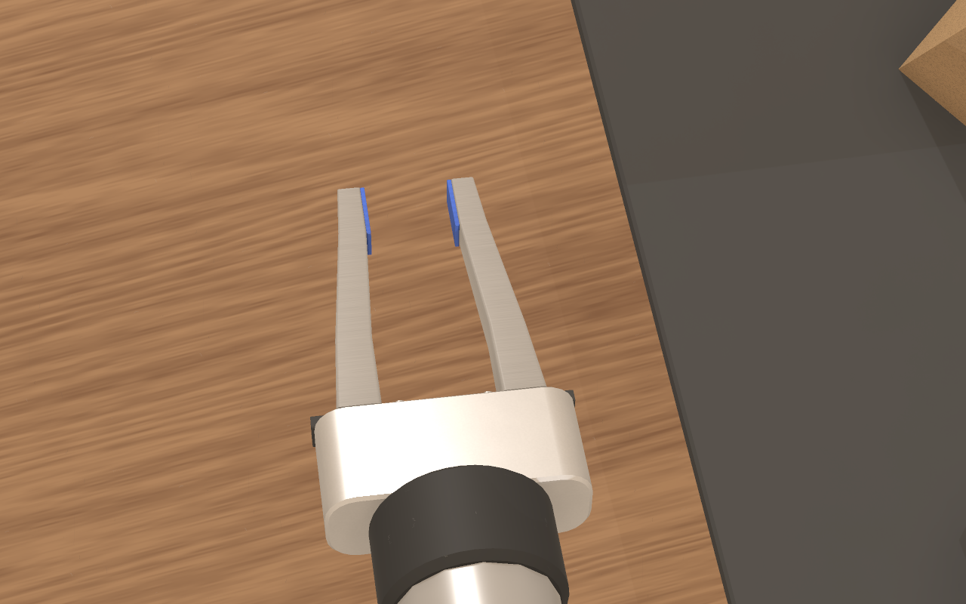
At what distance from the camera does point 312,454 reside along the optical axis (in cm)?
176.7

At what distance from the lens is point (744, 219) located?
108.5 centimetres

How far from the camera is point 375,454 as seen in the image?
30.99 inches

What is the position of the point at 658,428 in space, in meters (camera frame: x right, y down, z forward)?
(0.147, 0.106, 1.766)

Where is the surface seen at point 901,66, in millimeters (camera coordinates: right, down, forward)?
(214, -121, 1083)

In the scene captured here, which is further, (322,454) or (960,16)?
(960,16)

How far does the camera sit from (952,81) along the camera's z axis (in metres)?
1.028

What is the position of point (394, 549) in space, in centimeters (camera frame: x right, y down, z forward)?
(-3.2, 8.8, 75.4)

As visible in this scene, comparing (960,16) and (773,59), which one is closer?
(960,16)

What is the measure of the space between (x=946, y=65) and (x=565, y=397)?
12.30 inches

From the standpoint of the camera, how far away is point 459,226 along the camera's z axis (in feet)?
2.902

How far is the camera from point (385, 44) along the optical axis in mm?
1770

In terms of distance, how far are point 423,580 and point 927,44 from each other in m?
0.444

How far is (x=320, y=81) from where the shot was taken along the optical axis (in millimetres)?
1770

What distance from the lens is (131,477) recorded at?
176.8cm

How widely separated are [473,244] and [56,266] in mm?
962

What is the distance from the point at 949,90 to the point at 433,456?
0.395 m

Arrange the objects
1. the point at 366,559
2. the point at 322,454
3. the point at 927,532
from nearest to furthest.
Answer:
the point at 322,454, the point at 927,532, the point at 366,559

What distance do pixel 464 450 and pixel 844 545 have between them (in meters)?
0.358

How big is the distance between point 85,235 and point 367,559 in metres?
0.358

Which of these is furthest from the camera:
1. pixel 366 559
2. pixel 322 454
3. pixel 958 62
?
pixel 366 559

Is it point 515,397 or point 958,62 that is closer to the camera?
point 515,397

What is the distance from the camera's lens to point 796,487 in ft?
3.554
